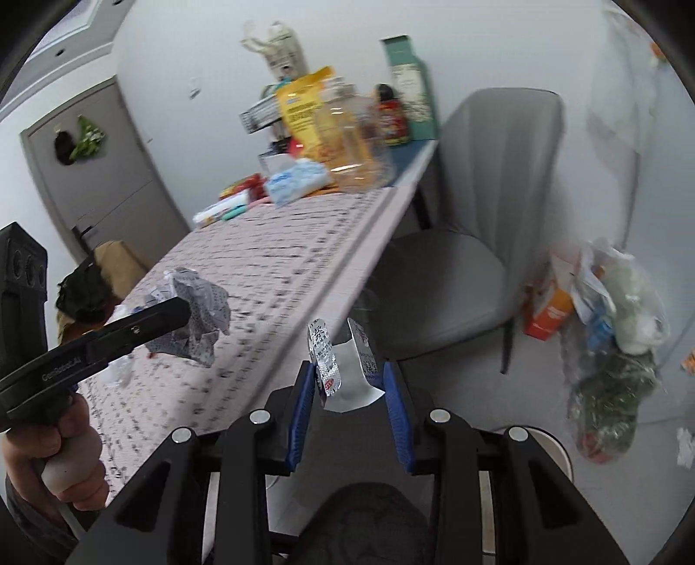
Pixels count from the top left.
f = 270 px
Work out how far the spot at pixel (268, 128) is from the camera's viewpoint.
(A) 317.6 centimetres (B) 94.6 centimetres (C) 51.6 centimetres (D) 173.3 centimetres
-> B
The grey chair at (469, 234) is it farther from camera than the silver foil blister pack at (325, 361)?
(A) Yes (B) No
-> A
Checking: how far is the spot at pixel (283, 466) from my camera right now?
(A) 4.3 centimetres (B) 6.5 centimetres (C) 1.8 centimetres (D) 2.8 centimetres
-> B
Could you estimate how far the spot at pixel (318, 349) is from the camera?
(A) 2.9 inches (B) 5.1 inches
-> B
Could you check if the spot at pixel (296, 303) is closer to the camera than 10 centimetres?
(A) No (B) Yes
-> A
